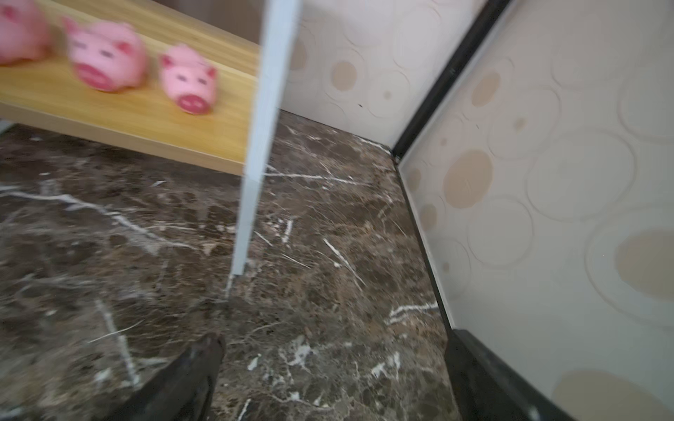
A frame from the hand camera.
Query: how far should the hand go to the side and up or down to be in front of the pigs at (110, 61)
In centimetres, please.
Result: left: 13.3 cm, up: 9.9 cm
Query: how far forward must the claw go to be level with the pigs at (110, 61)
In centimetres, please.
Result: around 9.4 cm
